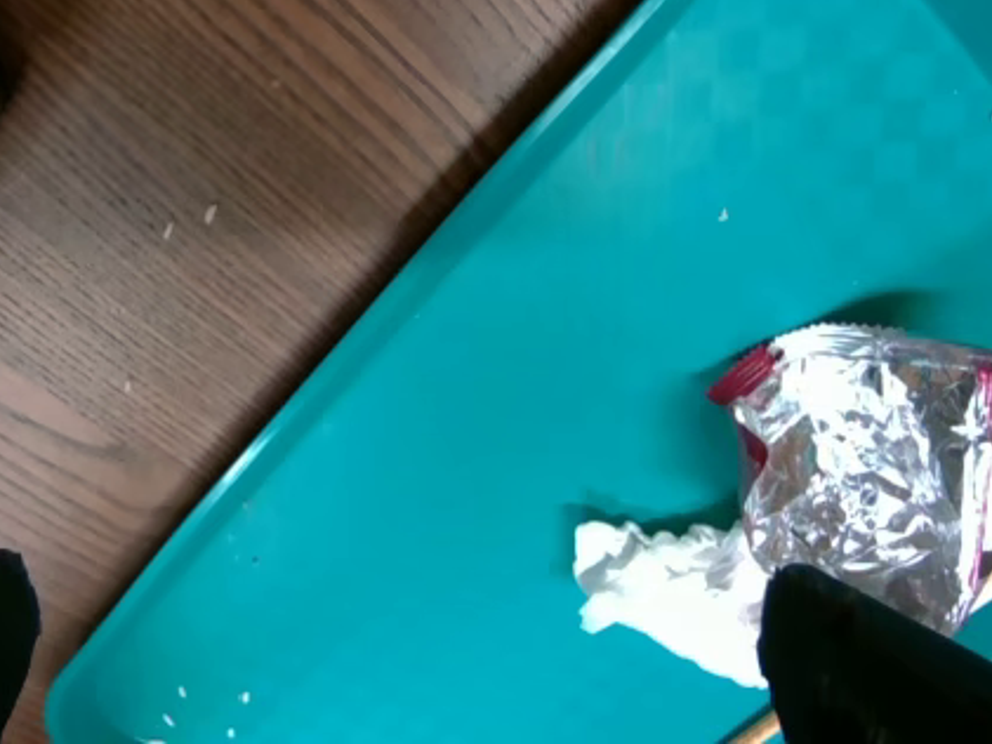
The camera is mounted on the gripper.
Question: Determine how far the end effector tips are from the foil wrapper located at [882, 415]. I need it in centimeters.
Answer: Something like 20 centimeters.

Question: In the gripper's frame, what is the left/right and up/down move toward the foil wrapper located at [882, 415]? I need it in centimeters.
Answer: It's 15 centimeters right and 6 centimeters down in the gripper's frame.

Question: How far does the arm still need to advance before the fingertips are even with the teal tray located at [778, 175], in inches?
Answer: 6 inches.

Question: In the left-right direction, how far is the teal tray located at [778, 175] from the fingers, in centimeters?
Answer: Just about 11 centimeters right.

